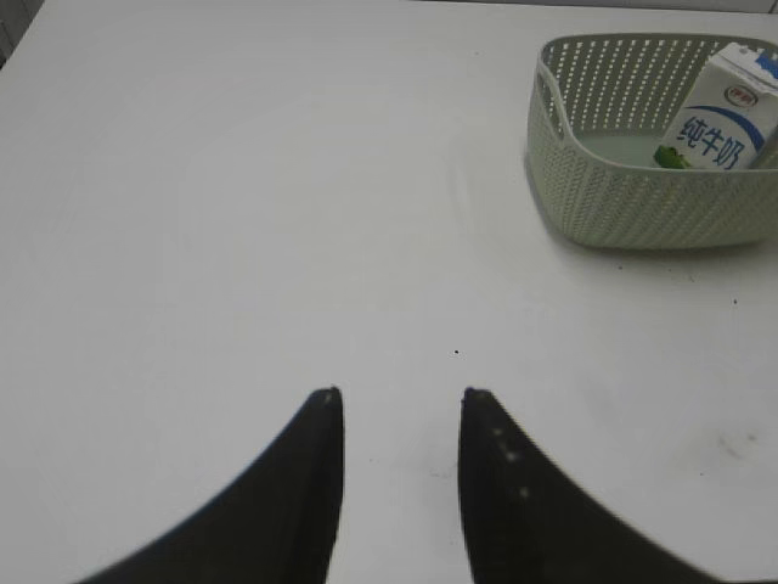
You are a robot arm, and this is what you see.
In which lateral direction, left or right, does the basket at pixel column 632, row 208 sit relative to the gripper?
right
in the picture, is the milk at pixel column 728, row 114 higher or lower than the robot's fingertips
higher
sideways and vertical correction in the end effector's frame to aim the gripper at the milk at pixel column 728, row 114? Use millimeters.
218 mm right and 30 mm up
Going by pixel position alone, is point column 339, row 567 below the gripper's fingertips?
yes
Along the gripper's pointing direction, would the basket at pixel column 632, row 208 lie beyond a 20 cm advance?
yes
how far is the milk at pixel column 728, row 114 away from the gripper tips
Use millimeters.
about 379 mm
